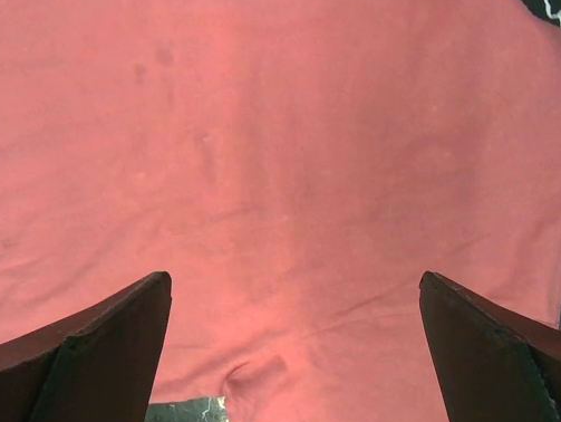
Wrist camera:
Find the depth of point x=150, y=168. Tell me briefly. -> Along the camera's viewing axis, point x=150, y=168 is 31.8 cm out.
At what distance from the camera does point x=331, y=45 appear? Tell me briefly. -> Point x=331, y=45 is at a depth of 28.9 cm.
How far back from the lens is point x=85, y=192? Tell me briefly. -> The scene depth at point x=85, y=192 is 33.1 cm.
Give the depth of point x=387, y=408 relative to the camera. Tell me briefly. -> The distance between the lens and point x=387, y=408 is 29.1 cm.
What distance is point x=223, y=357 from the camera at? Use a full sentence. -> In this image, the depth of point x=223, y=357 is roughly 30.9 cm.
